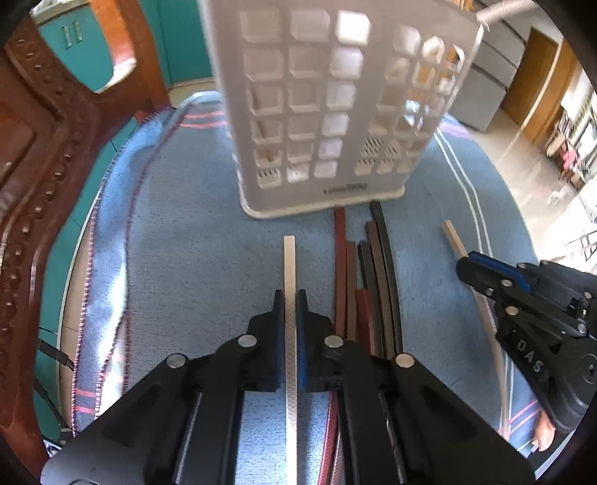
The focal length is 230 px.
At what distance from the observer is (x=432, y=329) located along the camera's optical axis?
0.408 feet

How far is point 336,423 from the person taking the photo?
0.320ft

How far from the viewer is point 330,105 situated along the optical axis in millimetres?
94

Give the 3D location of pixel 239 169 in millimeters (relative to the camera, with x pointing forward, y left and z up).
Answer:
(127, 28, 41)

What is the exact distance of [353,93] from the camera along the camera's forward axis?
0.290 ft

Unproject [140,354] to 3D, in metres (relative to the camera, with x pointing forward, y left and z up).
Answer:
(0.104, 0.088, -0.068)

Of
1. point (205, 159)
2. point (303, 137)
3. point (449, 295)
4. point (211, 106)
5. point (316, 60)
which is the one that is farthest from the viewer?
point (211, 106)

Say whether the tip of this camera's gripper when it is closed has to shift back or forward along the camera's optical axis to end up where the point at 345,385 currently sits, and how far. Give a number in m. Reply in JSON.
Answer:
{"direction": "back", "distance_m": 0.072}

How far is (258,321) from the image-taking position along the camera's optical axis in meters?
0.095

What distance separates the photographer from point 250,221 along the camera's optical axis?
0.160m

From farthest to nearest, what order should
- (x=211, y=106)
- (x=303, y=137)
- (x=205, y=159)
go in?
1. (x=211, y=106)
2. (x=205, y=159)
3. (x=303, y=137)

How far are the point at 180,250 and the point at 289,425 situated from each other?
127 mm

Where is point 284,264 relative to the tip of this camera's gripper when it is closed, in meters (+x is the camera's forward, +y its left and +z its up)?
(0.014, 0.002, 0.020)

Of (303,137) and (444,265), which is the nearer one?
(303,137)

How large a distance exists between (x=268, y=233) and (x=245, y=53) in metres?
0.113

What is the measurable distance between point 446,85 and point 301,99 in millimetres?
87

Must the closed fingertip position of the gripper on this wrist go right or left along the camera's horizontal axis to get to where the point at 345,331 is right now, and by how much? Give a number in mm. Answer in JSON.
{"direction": "right", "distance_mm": 34}

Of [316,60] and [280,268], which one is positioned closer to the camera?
[316,60]

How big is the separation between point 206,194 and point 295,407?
6.09 inches

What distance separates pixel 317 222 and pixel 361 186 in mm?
43

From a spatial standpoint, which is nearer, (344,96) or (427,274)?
(344,96)

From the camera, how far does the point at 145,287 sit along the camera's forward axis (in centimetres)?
12.4

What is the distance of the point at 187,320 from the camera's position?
12.1 centimetres

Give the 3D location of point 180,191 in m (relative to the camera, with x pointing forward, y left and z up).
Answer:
(0.159, 0.082, 0.038)

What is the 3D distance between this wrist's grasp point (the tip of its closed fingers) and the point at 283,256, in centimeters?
3.0

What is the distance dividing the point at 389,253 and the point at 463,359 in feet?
0.328

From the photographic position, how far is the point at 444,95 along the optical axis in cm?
9.0
